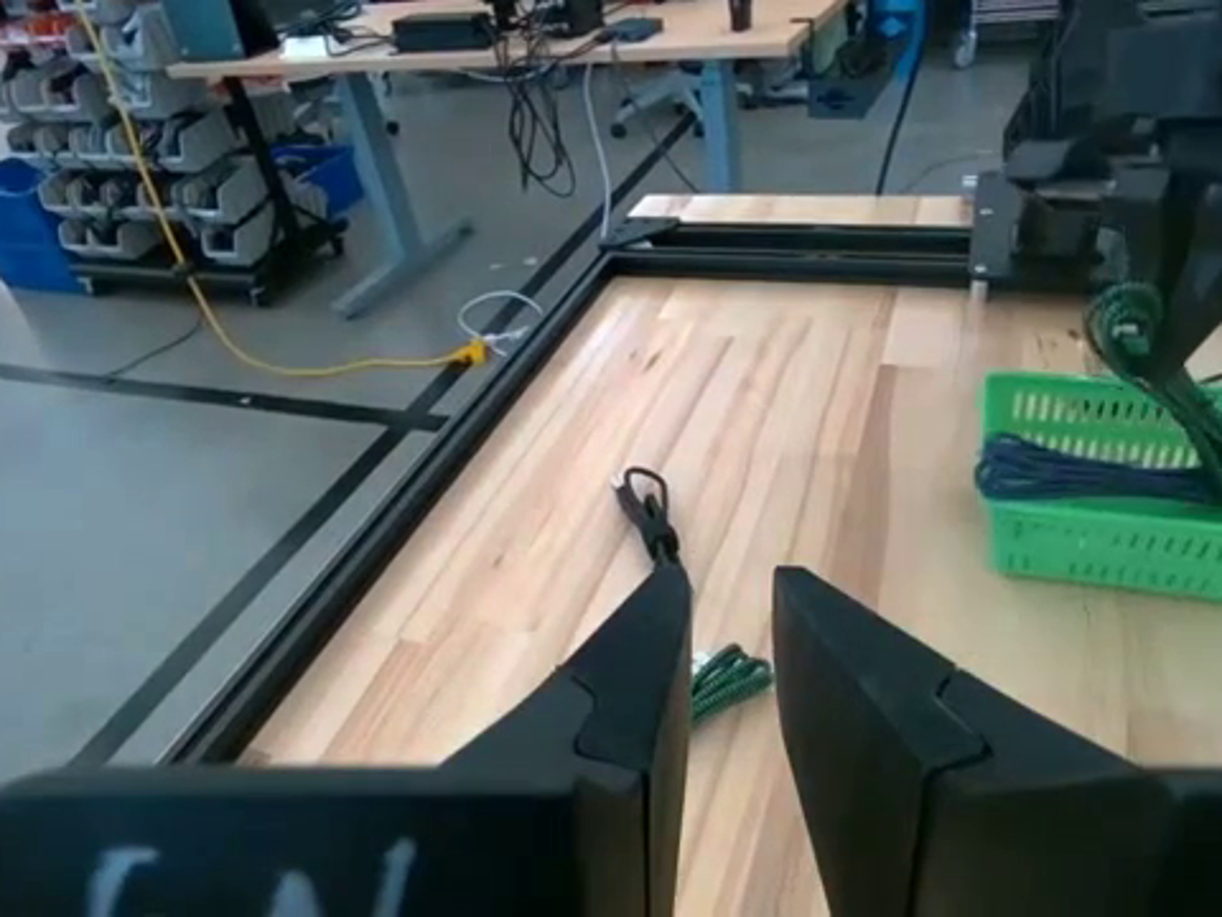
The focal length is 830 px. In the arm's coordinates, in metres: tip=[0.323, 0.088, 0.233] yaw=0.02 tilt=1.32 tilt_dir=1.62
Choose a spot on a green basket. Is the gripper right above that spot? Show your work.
Green basket: pixel (1131, 543)
Spot straight below the gripper: below the image
Gap right in the image: about 0.182 m
Gap up in the image: about 0.212 m
Image right, in the arm's axes = (cos(yaw), sin(yaw)) = (cos(0.02), sin(0.02)) = (1.000, 0.020)
Image up, in the arm's axes = (-sin(yaw), cos(yaw)) = (-0.020, 1.000)
Move = gap right * image right + gap up * image up = 0.182 * (1.000, 0.020) + 0.212 * (-0.020, 1.000) = (0.178, 0.216) m
New position = tip + move = (0.323, 0.088) + (0.178, 0.216) = (0.501, 0.304) m
Distance to move = sqrt(0.178^2 + 0.216^2) = 0.280 m
Lined up (within 0.02 m)? 0.280 >= 0.02, so no
